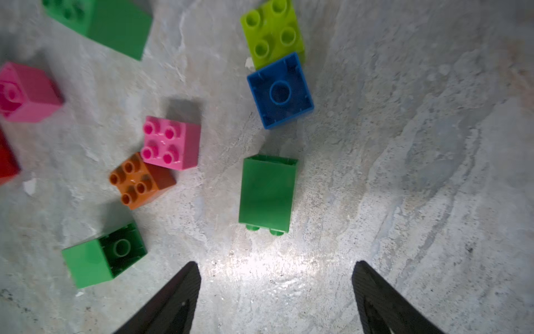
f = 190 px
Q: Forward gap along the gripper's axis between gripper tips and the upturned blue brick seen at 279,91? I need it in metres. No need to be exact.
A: 0.06 m
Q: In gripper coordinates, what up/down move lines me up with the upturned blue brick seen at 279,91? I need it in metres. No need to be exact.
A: up: 0.07 m
